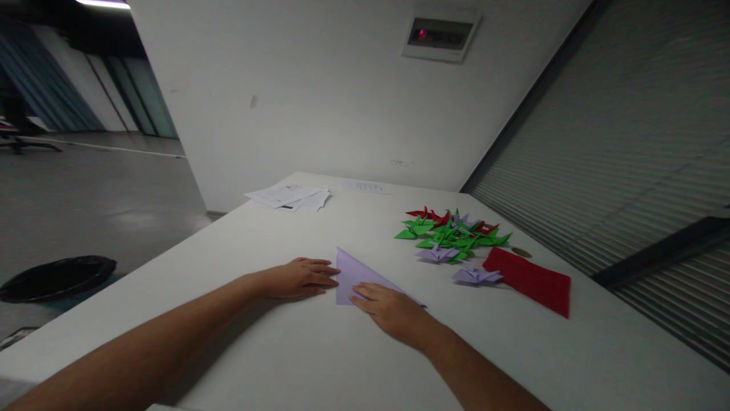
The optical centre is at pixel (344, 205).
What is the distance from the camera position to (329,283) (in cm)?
39.7

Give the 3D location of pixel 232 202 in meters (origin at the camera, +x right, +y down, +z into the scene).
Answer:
(-0.900, -0.032, 1.453)

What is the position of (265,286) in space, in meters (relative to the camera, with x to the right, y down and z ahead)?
(-0.138, 0.188, 0.318)

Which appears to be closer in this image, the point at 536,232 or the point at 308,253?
the point at 308,253

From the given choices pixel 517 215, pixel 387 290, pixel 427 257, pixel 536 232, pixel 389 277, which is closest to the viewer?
pixel 387 290

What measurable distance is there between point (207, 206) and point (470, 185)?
77.57 inches

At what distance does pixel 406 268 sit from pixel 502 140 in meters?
1.141

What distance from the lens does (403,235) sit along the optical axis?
1.996 feet

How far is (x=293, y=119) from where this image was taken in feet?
3.759

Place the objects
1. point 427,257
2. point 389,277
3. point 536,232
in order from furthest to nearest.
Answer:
1. point 536,232
2. point 427,257
3. point 389,277

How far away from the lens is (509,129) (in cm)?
97.6

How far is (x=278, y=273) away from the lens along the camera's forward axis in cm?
34.7

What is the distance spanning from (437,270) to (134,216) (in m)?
2.278

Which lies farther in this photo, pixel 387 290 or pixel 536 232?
pixel 536 232

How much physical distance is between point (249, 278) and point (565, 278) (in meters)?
0.793

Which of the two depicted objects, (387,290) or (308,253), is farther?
(308,253)

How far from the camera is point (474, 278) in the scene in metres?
0.450

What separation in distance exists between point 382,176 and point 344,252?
87.7 centimetres

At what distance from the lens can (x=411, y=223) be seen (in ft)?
2.167

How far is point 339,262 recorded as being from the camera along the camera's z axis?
1.548 ft

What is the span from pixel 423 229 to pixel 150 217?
2.131m

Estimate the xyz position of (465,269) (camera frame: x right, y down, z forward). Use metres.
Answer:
(0.320, 0.223, 0.477)

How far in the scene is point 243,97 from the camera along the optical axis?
3.357ft
